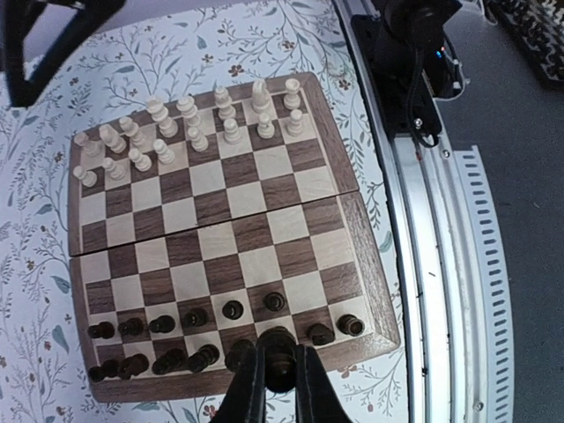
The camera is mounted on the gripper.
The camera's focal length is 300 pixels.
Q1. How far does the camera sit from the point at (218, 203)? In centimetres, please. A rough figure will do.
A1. approx. 26 centimetres

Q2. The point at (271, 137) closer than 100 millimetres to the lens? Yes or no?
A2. no

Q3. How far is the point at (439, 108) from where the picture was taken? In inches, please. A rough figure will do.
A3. approx. 12 inches

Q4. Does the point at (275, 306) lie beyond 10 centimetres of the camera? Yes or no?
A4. yes

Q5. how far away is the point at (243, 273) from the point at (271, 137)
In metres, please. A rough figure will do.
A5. approx. 0.13 metres

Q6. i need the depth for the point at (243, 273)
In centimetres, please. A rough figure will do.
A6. approx. 24 centimetres

